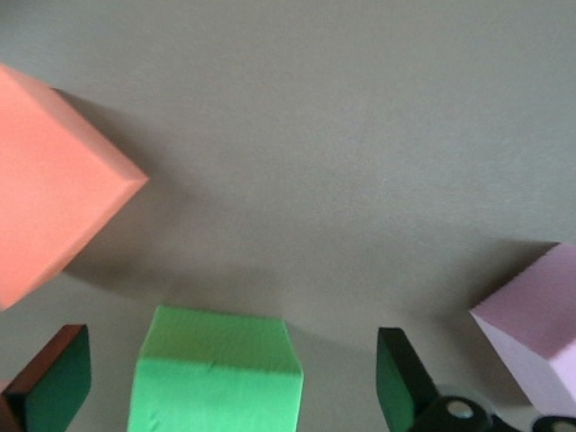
(1) Vertical offset of the green block at pixel x=216, y=392 w.r.t. gripper axis, end-effector frame.
Solution: Down by 16 mm
(2) How much more forward travel do the fingers need to be level with the green block at pixel x=216, y=392?
Solution: 5 mm
(3) Which way is the green block at pixel x=216, y=392 from the fingertips, left or right, and how far?
Solution: Left by 6 mm
